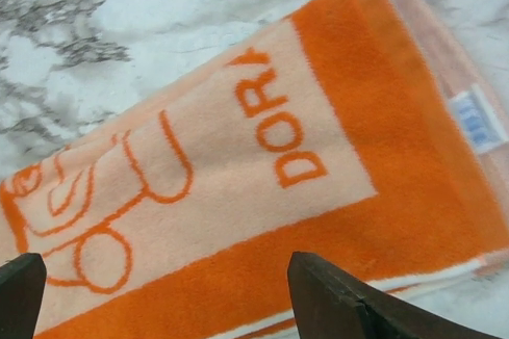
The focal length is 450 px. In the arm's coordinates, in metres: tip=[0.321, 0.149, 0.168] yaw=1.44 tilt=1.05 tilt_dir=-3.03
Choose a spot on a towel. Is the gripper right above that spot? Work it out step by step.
Towel: pixel (329, 146)
Spot straight below the gripper: (260, 262)
Gap right in the image ≈ 0.044 m
Gap up in the image ≈ 0.064 m
Image right, in the arm's axes = (cos(yaw), sin(yaw)) = (cos(1.44), sin(1.44)) = (0.130, 0.991)
Image up, in the arm's axes = (-sin(yaw), cos(yaw)) = (-0.991, 0.130)
Move = gap right × image right + gap up × image up = 0.044 × (0.130, 0.991) + 0.064 × (-0.991, 0.130) = (-0.058, 0.052) m
Target = tip + move = (0.321, 0.149) + (-0.058, 0.052) = (0.263, 0.201) m
Distance to move = √((-0.058)² + 0.052²) = 0.078 m
Lined up (within 0.02 m)? 0.078 ≥ 0.02, so no
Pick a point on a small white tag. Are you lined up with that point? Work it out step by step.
Small white tag: pixel (483, 129)
Spot straight below the gripper: (260, 262)
Gap right in the image ≈ 0.120 m
Gap up in the image ≈ 0.066 m
Image right, in the arm's axes = (cos(yaw), sin(yaw)) = (cos(1.44), sin(1.44)) = (0.130, 0.991)
Image up, in the arm's axes = (-sin(yaw), cos(yaw)) = (-0.991, 0.130)
Move = gap right × image right + gap up × image up = 0.120 × (0.130, 0.991) + 0.066 × (-0.991, 0.130) = (-0.050, 0.128) m
Target = tip + move = (0.321, 0.149) + (-0.050, 0.128) = (0.271, 0.277) m
Distance to move = √((-0.050)² + 0.128²) = 0.137 m
Lined up (within 0.02 m)? 0.137 ≥ 0.02, so no
